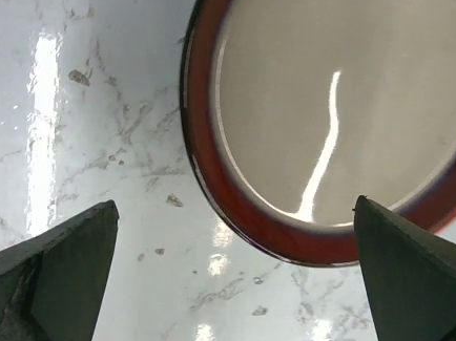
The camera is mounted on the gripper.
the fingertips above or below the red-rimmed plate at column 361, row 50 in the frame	Below
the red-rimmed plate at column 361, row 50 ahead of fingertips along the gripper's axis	0.111 meters
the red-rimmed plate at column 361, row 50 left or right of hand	Right
